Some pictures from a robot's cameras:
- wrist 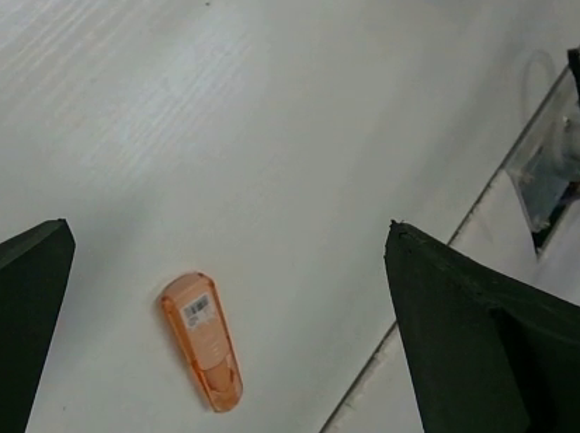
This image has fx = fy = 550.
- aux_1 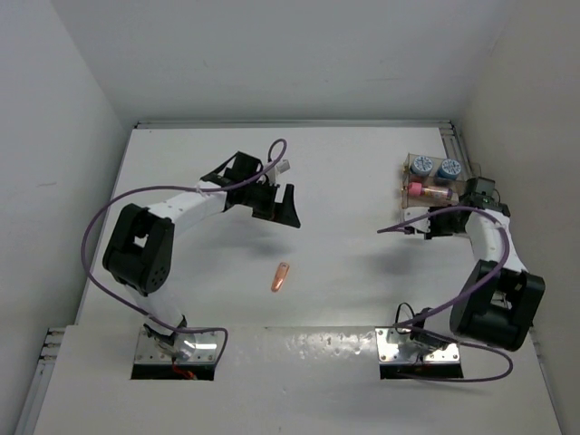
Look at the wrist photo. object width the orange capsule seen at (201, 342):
2.6 centimeters
